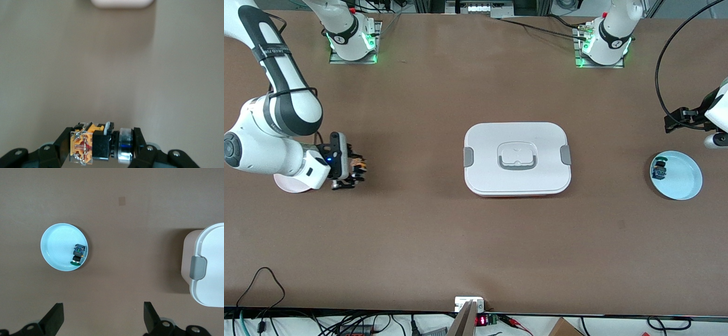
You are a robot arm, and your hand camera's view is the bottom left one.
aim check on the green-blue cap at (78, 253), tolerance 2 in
No
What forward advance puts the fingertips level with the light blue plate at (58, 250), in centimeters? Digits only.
37.4
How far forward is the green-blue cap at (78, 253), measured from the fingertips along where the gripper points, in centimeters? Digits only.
34.0
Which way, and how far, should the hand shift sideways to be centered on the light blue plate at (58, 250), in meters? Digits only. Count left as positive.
0.208
